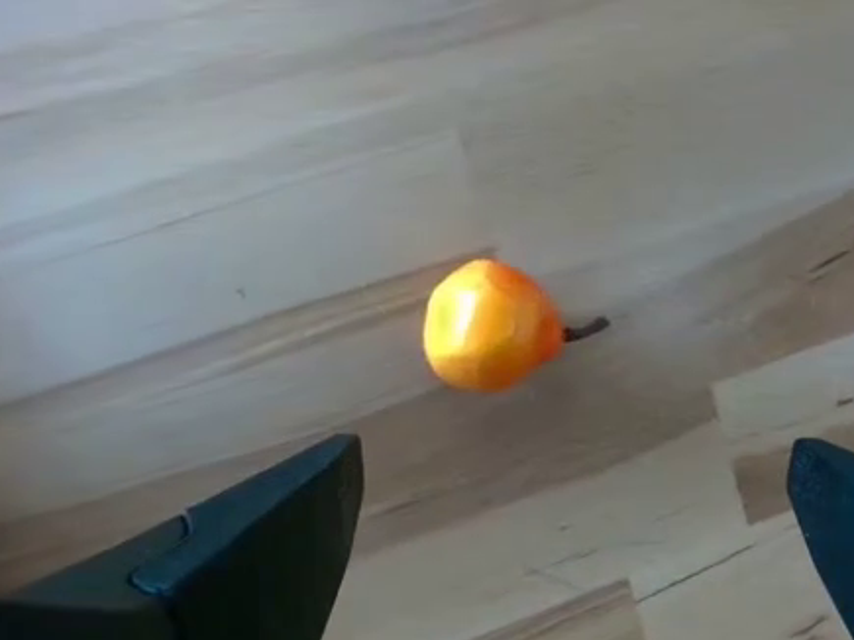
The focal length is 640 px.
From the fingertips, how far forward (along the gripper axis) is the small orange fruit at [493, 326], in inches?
Around 2 in to go.
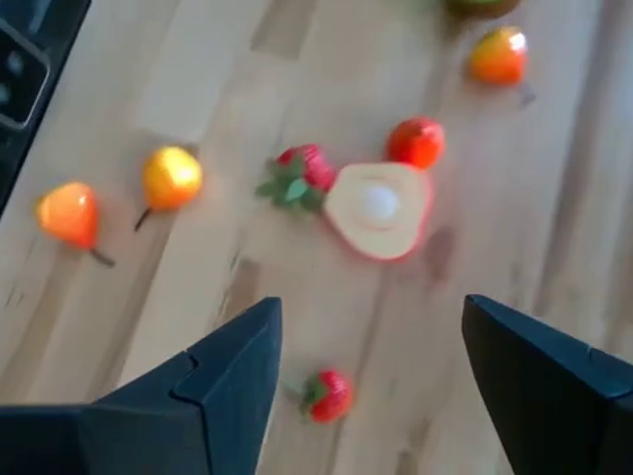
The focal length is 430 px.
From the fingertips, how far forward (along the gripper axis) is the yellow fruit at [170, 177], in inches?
Around 5 in to go.
